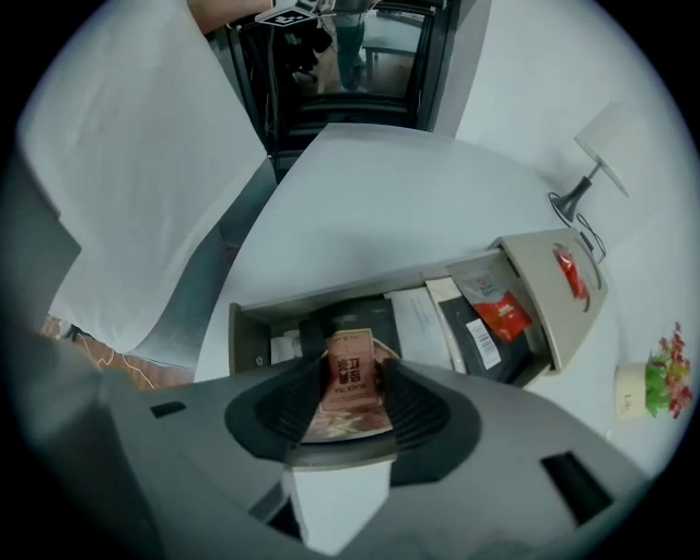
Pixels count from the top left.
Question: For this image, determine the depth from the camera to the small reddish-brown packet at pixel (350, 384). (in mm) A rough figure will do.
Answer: Maybe 95 mm.

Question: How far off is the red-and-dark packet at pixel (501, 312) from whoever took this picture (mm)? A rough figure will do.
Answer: The camera is 106 mm from the red-and-dark packet at pixel (501, 312).

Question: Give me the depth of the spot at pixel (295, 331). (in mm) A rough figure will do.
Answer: Maybe 129 mm.

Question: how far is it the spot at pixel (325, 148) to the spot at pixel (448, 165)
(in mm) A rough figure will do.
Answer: That's roughly 275 mm.

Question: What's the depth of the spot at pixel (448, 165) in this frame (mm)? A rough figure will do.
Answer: 285 mm or so.

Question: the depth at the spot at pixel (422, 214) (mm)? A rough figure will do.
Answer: The depth is 208 mm.

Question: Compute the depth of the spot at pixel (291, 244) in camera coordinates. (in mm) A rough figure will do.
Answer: Close to 186 mm.

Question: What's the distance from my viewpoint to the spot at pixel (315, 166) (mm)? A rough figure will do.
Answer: Somewhere near 270 mm.

